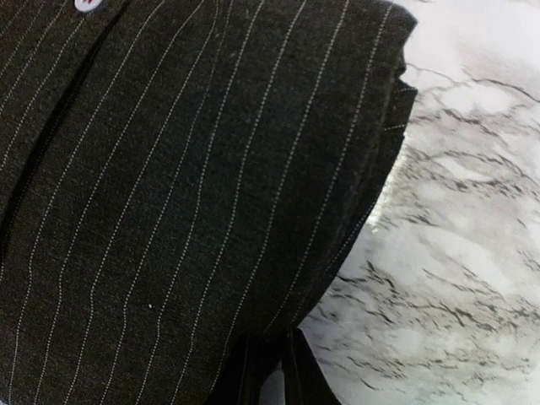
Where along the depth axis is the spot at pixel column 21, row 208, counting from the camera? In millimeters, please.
94 millimeters
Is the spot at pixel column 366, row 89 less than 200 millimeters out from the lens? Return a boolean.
True
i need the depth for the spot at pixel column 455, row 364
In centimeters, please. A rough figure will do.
8 centimeters
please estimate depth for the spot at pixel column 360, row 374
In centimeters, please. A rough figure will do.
9 centimeters
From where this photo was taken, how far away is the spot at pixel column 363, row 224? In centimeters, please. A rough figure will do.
9 centimeters
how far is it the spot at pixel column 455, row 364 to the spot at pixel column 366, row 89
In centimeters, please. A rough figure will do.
10 centimeters
